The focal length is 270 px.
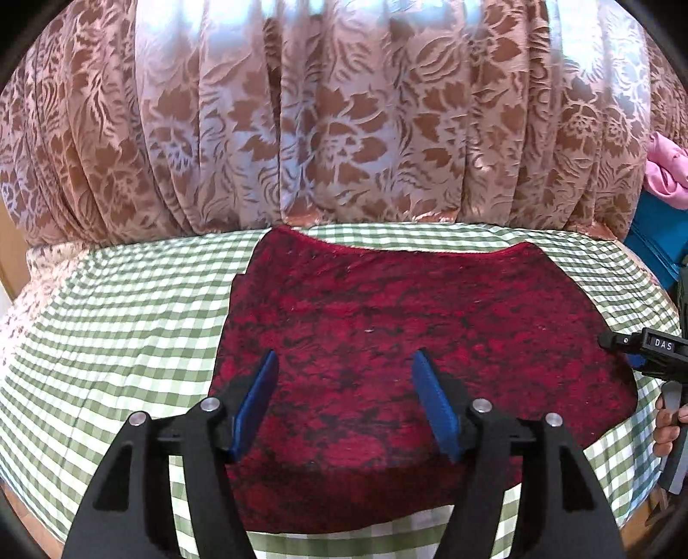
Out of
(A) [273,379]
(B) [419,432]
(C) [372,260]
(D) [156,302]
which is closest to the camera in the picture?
(A) [273,379]

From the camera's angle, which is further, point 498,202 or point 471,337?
point 498,202

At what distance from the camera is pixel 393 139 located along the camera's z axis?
0.393 metres

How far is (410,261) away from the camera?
25.0 centimetres

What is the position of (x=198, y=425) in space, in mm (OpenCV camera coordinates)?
(-42, 41, 62)

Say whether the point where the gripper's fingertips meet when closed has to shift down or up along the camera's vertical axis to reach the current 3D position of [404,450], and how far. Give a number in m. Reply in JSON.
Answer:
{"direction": "down", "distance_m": 0.056}

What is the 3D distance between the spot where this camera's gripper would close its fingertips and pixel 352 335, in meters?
0.057

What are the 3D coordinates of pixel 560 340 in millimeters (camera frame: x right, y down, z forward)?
(200, 48, 178)

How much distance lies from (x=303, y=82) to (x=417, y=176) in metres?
0.275

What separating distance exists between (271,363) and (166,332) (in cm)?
24.1

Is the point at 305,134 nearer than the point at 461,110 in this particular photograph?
No

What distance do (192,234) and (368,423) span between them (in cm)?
49.8

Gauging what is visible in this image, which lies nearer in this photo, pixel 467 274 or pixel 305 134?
pixel 467 274

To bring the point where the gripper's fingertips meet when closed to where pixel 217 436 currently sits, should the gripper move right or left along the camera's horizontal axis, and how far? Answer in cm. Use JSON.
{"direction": "left", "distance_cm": 3.7}

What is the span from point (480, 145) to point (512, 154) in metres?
0.070

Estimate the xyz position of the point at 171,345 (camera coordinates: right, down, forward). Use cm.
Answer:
(-19.3, 6.5, 24.8)

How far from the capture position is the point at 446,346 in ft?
0.560

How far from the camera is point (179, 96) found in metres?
0.266

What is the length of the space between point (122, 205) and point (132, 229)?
0.065m

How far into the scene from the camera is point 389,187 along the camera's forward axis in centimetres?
46.0

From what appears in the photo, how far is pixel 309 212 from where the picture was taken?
48.5cm

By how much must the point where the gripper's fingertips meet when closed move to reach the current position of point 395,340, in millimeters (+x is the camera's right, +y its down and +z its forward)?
(36, 2, 48)

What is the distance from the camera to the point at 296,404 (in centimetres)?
14.8

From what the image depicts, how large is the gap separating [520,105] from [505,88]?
0.036 metres

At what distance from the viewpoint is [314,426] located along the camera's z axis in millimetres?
137

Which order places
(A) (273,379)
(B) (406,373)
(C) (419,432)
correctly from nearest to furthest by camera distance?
(A) (273,379)
(C) (419,432)
(B) (406,373)

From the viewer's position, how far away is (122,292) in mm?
324
